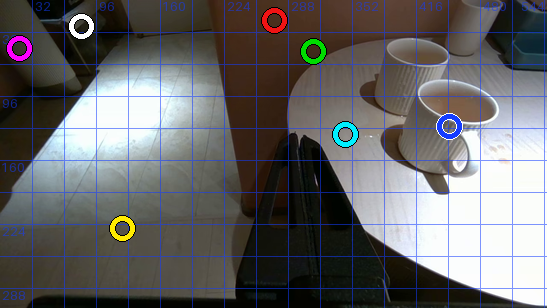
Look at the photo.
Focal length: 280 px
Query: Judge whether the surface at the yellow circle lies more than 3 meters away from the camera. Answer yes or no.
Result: No.
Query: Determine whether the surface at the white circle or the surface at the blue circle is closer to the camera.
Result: The surface at the blue circle.
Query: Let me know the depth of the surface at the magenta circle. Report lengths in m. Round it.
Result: 1.73 meters.
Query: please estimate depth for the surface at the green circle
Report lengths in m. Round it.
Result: 0.70 meters.
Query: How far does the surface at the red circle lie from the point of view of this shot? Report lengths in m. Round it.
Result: 0.64 meters.
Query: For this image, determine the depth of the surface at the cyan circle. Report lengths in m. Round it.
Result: 0.44 meters.
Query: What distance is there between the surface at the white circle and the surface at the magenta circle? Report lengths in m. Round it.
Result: 0.57 meters.
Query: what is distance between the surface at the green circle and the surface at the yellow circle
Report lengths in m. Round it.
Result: 1.17 meters.
